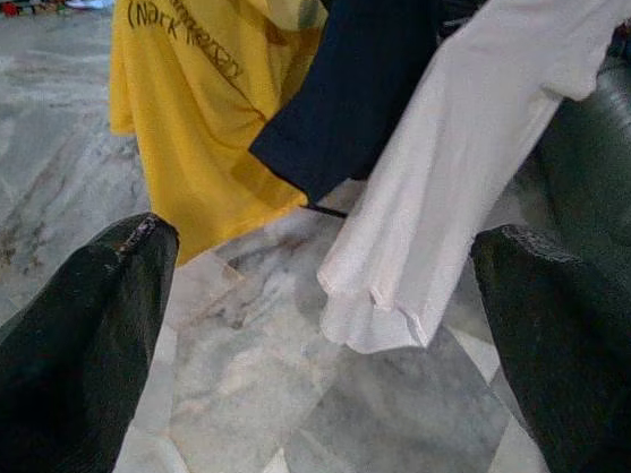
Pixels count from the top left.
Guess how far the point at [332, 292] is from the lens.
Depth: 67.5 centimetres.
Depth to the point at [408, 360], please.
I'd say 100.0 centimetres.
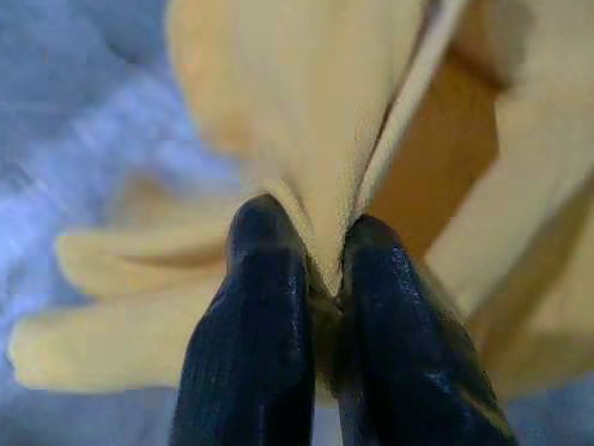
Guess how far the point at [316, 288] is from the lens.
Depth: 8.3 centimetres.
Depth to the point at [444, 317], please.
I'd say 6.7 centimetres.
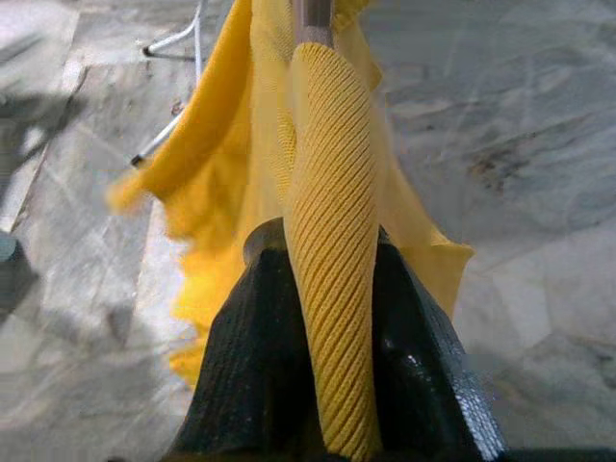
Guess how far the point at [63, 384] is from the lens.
Depth: 71.7 centimetres.
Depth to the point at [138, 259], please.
I'd say 85.6 centimetres.
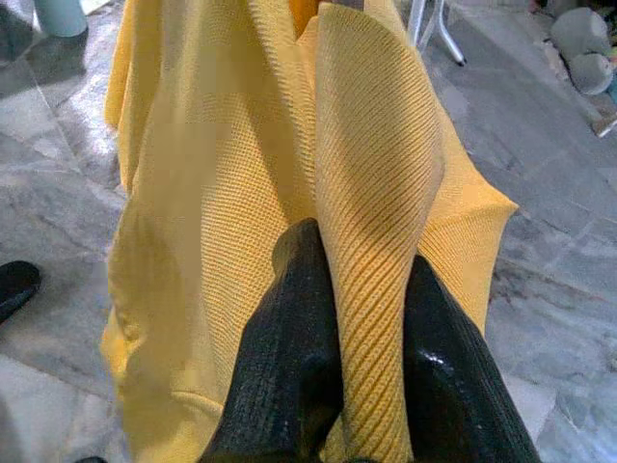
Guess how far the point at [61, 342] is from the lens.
Depth: 63.6 centimetres.
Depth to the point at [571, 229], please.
I'd say 125.2 centimetres.
